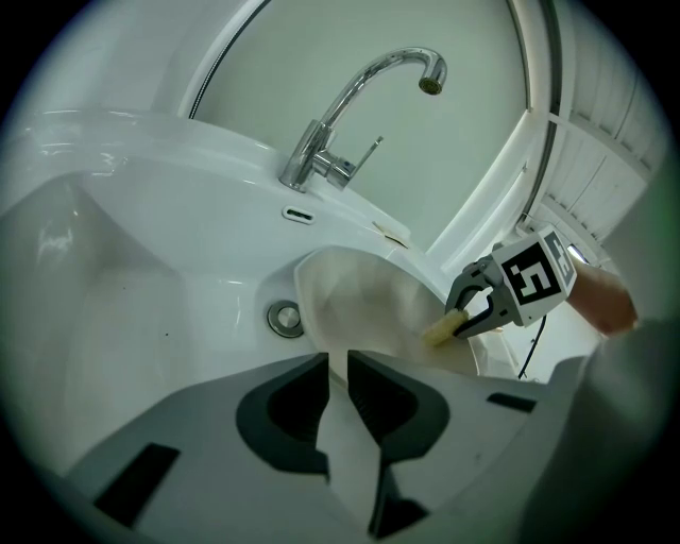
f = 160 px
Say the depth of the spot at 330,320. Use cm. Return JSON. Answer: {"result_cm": 26.7}
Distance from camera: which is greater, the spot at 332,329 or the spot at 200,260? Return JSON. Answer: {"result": "spot at 332,329"}
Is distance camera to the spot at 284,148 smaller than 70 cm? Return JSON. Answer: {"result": true}
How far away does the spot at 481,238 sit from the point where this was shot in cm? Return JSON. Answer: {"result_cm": 164.2}
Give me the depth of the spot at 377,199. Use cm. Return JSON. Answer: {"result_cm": 61.8}
